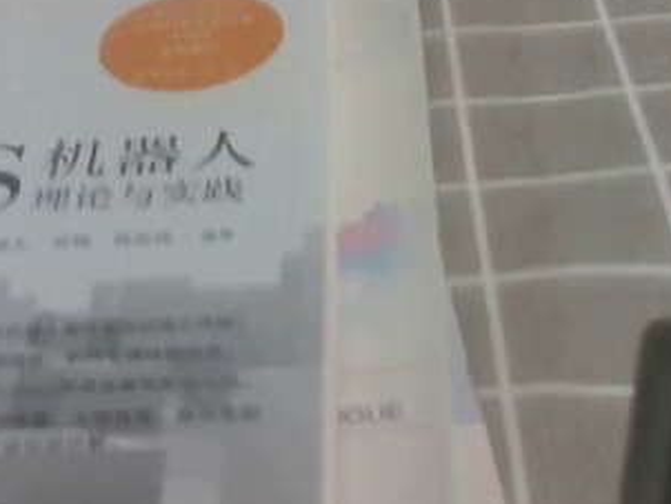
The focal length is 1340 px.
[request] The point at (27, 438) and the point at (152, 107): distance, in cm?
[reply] 11.1
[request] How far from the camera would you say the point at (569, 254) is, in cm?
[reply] 34.1
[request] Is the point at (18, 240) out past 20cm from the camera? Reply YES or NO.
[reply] YES
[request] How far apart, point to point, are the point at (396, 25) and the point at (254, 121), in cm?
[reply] 7.8
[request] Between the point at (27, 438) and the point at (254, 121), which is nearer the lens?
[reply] point at (27, 438)
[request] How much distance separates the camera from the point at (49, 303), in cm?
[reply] 28.2
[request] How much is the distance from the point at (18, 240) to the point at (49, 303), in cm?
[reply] 2.4
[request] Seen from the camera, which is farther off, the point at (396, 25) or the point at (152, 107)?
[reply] point at (396, 25)
